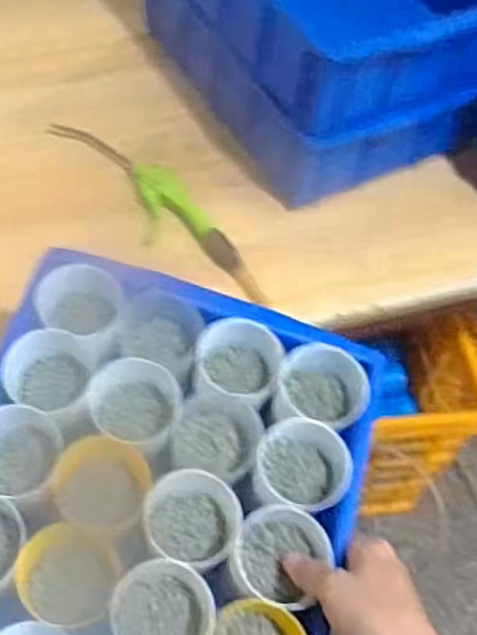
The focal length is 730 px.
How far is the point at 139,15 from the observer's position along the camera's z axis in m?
1.020

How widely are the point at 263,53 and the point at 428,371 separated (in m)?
0.759

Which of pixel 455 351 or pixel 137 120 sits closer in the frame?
pixel 137 120

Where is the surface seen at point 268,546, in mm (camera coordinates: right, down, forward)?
(21, 160, 502)

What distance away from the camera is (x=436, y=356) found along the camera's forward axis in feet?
4.412

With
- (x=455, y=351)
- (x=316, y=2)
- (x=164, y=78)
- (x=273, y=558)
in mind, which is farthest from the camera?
(x=455, y=351)

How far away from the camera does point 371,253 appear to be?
827 mm

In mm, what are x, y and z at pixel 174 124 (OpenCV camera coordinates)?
(-81, -238, 924)

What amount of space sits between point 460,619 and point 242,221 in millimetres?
916

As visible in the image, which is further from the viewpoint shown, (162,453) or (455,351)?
(455,351)

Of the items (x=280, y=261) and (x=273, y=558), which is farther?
(x=280, y=261)

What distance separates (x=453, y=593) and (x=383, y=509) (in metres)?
0.196

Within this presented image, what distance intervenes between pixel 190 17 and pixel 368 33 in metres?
0.261

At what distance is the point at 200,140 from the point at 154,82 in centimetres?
12.4

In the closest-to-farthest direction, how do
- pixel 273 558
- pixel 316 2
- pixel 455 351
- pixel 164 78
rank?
1. pixel 273 558
2. pixel 316 2
3. pixel 164 78
4. pixel 455 351

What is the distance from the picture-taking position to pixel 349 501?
19.59 inches

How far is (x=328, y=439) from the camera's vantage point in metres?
0.521

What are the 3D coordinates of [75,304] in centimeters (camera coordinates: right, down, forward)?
(-12.3, -0.9, 54.8)

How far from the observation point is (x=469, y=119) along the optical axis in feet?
2.871

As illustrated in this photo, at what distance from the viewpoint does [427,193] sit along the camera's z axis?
0.899m

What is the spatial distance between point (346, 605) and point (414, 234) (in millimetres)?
523

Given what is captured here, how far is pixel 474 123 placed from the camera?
2.881ft

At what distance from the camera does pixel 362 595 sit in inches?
16.95
